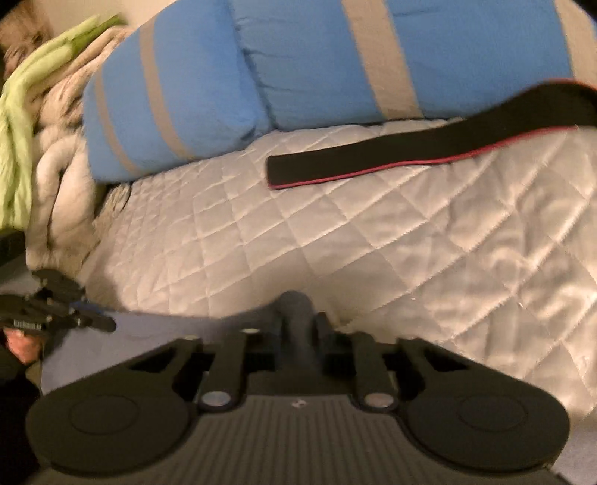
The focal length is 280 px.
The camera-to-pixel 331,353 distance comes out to 0.09 meters.
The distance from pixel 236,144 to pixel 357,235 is 0.29 meters.
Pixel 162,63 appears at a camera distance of 0.36 meters.
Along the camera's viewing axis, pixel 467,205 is 0.17 meters out.
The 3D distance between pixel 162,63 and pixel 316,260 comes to 0.44 meters.
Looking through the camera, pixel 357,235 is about 0.21 meters away.
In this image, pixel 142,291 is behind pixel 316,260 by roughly 0.07 meters.
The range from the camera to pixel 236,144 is 0.41 meters.
